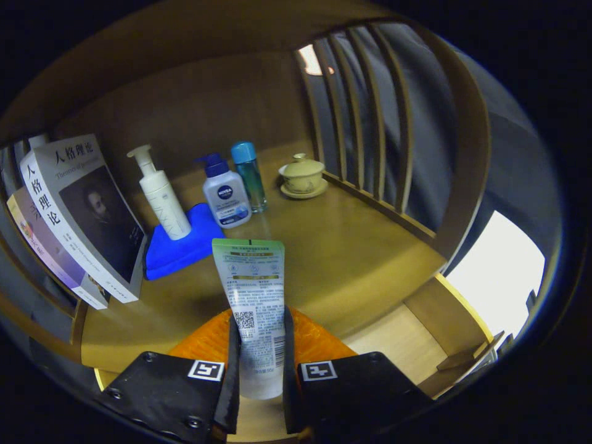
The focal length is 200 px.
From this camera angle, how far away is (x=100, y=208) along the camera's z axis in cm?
17.2

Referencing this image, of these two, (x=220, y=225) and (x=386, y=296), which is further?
(x=220, y=225)

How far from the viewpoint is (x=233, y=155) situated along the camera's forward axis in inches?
11.09

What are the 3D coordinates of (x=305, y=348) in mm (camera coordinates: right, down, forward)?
(7, 70, 80)

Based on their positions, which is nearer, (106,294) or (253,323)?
(253,323)

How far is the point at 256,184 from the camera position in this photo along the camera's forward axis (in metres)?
0.325

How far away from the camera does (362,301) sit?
0.182 m

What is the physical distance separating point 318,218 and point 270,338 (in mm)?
237

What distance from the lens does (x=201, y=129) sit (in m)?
0.313

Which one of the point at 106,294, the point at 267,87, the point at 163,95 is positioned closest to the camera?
the point at 106,294

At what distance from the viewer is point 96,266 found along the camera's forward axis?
13.8 cm

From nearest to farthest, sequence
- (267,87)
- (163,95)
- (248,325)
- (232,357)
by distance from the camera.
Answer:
1. (232,357)
2. (248,325)
3. (163,95)
4. (267,87)

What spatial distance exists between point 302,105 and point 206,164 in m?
0.275

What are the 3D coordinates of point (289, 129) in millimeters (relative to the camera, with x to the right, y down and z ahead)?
(-7, -230, 398)

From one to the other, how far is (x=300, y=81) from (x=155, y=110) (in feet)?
0.969

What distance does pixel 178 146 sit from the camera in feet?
1.011

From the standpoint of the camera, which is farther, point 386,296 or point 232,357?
point 386,296

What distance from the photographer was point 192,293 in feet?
0.674

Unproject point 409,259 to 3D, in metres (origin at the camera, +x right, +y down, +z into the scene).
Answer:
(0.144, 0.051, 0.219)

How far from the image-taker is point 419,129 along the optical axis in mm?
682

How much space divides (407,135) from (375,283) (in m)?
0.201

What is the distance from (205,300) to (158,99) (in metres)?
0.398
